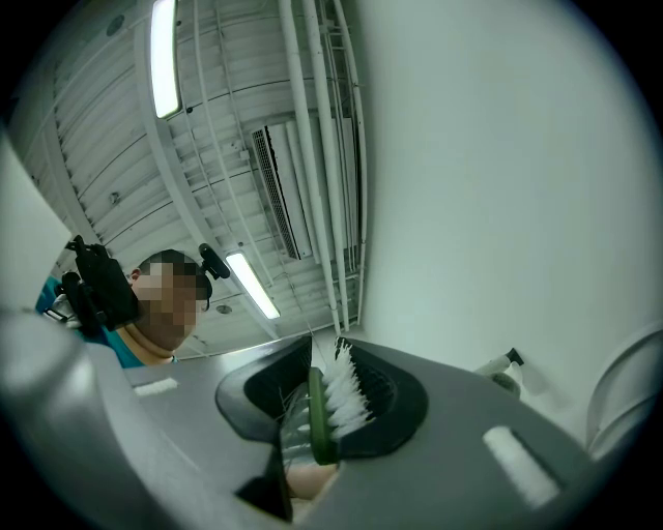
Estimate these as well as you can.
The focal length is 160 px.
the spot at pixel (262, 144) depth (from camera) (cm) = 98
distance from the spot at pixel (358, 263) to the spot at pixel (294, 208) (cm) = 101
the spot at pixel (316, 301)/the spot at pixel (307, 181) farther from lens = spot at pixel (316, 301)
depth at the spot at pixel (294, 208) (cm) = 137
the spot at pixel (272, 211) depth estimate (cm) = 137
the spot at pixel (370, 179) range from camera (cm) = 125
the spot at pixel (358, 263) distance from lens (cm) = 191
